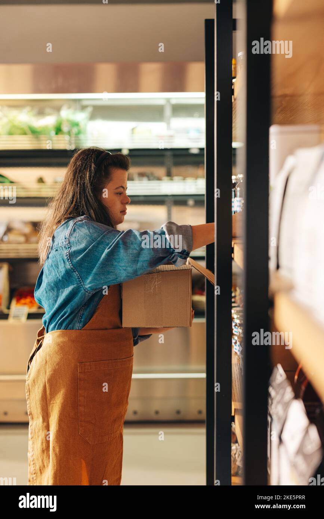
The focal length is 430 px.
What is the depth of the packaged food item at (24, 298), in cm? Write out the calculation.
Opposite edges: (16, 291), (37, 308)
Real span ≈ 22.8 cm
Span in the image = √((37 - 16)² + (308 - 291)²) = 27 px
Distance = focal length × real span / span in the image = 430 × 22.8 / 27 = 363.1 cm
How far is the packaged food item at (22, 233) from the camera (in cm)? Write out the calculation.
Opposite edges: (0, 232), (39, 232)
Real span ≈ 32.6 cm
Span in the image = 39 - 0 = 39 px
Distance = focal length × real span / span in the image = 430 × 32.6 / 39 = 359.4 cm
